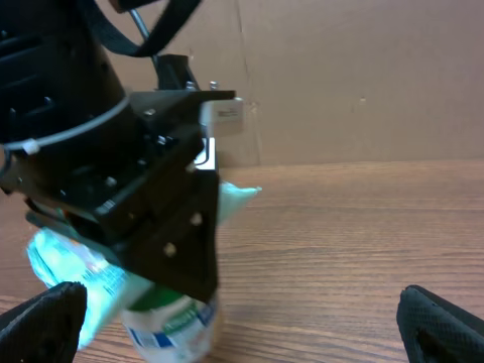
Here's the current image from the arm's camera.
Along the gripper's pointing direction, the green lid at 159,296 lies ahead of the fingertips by 2.6 in.
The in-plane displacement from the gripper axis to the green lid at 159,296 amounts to 1.8 in left and 2.5 in down.
